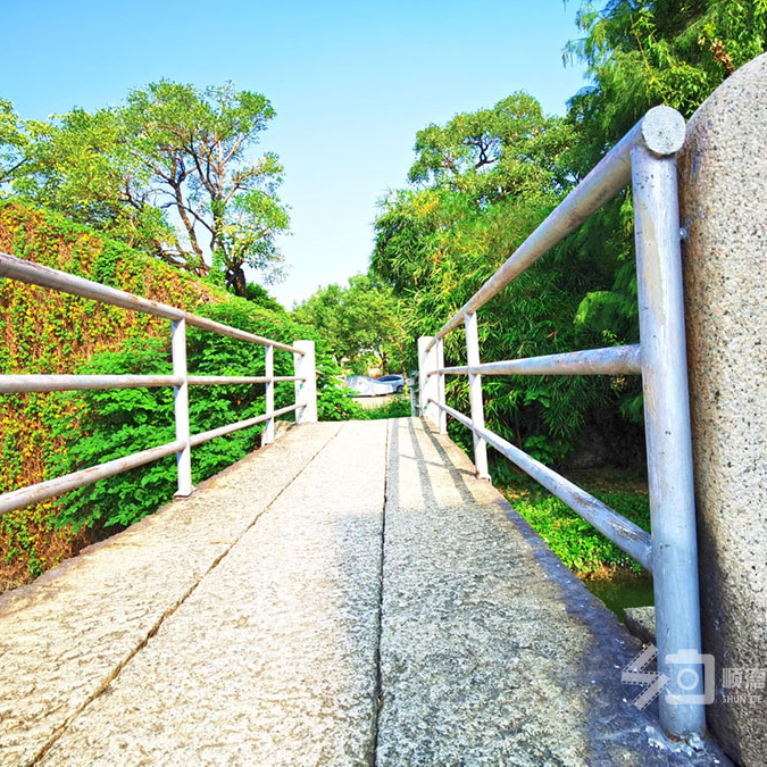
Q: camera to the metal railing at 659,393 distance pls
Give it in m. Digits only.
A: 0.952
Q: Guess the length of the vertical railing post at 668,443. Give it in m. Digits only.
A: 0.885
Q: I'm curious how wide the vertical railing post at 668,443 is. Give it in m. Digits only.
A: 0.069
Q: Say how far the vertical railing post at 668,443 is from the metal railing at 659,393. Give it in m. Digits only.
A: 0.077
